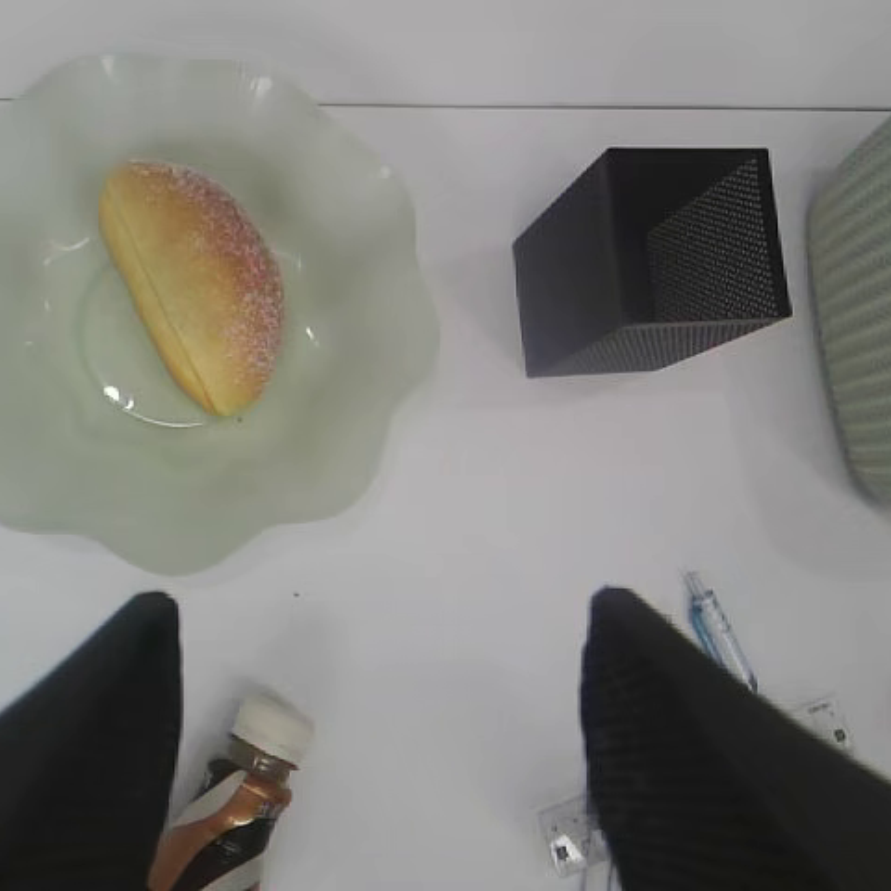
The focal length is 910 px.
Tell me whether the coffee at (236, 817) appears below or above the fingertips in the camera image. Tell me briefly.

In the camera image, the coffee at (236, 817) is below the fingertips.

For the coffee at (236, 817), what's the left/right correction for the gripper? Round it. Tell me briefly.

2 inches left to line up with the coffee at (236, 817).

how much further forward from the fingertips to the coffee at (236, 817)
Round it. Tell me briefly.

That'd be 7 inches.

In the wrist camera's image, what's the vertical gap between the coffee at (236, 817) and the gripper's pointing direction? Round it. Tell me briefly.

Around 8 inches down, I think.

